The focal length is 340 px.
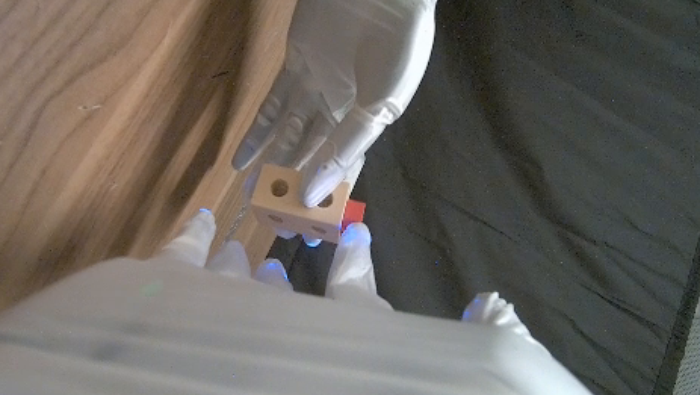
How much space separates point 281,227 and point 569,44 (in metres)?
0.946

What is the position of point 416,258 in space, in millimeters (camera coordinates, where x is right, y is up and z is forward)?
(136, -121, 721)

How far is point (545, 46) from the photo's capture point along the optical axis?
0.894 meters

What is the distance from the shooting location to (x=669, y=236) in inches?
31.14

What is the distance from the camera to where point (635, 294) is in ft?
2.457

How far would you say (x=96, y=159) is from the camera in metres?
0.179

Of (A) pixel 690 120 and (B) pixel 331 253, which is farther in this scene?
(A) pixel 690 120

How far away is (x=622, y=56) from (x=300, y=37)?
962 millimetres

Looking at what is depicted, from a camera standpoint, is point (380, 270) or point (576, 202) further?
point (576, 202)

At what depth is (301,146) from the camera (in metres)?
0.265

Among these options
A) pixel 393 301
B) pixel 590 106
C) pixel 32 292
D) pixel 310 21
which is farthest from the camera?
pixel 590 106

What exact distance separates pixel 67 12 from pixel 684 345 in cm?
104.3

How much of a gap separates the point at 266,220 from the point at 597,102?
91.8cm

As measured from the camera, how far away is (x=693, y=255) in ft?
2.574

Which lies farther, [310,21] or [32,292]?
[310,21]

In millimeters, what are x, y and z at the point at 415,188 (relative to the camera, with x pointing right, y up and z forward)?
(138, 14, 764)

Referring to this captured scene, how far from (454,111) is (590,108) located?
12.34 inches

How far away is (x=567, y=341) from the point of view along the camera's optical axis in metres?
0.707

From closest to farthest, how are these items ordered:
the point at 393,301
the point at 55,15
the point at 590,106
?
1. the point at 55,15
2. the point at 393,301
3. the point at 590,106

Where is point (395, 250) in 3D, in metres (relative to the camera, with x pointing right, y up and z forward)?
(0.092, -0.107, 0.721)

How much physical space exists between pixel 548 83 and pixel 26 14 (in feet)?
3.142

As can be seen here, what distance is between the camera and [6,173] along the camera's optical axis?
0.445ft

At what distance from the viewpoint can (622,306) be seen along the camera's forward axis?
2.424 feet
